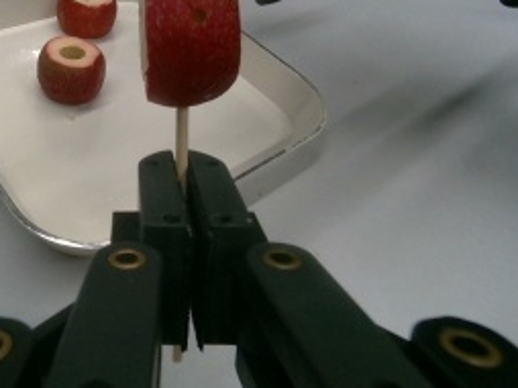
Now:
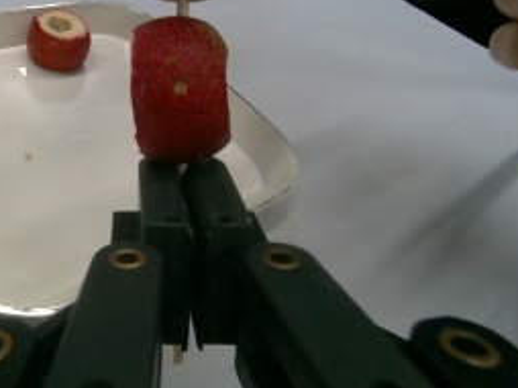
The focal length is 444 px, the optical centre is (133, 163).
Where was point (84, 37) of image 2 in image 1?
[111, 4]
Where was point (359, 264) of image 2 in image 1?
[390, 195]
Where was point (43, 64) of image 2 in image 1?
[75, 32]
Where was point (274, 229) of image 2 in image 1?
[306, 171]
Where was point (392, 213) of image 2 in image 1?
[419, 148]
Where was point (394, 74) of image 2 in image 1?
[414, 19]
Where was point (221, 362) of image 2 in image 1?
hidden
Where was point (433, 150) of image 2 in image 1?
[457, 88]
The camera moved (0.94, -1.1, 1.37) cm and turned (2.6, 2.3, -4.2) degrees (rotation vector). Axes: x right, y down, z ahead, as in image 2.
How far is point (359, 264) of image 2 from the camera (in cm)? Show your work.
Match in image 1: (390, 195)
Lens distortion: small
With the camera's turn undone = (390, 195) rotated by (-2.6, -2.3, 4.2) degrees = (364, 232)
Parallax in y = 232 - 264 = -32 px
Pixels from centre = 232 - 163 = 69 px
Depth = (focal length * move down - pixels from centre * move ahead) / parallax = (444 * (-1.1) - 69 * 1.37) / (-32) = (-488.4 - 94.53) / (-32) = -582.93 / (-32) = 18.2 cm
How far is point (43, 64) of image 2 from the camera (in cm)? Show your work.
Match in image 1: (75, 32)
Lens distortion: small
With the camera's turn undone = (75, 32) rotated by (-2.6, -2.3, 4.2) degrees = (67, 48)
Parallax in x = 67 - 43 = 24 px
Pixels from centre = 67 - 133 = -66 px
Depth = (focal length * move right - pixels from centre * move ahead) / parallax = (444 * 0.94 - (-66) * 1.37) / 24 = (417.36 - (-90.42)) / 24 = 507.78 / 24 = 21.2 cm
